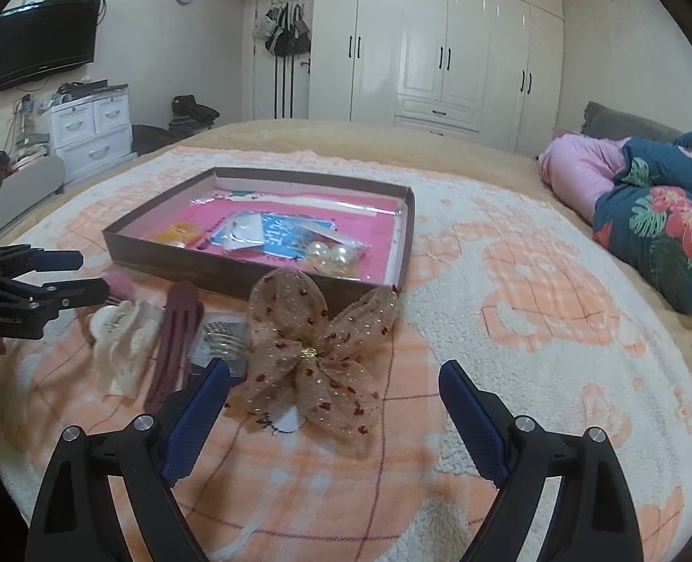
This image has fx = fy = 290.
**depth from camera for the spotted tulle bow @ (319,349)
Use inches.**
6.1 inches

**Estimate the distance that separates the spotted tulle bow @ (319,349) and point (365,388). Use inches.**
1.4 inches

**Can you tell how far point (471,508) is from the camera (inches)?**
3.7 inches

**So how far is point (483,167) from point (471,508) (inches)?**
36.5 inches

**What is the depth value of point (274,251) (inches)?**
10.7 inches

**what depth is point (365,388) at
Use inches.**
5.3 inches

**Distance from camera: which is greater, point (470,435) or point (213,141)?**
point (213,141)

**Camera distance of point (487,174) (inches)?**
28.0 inches

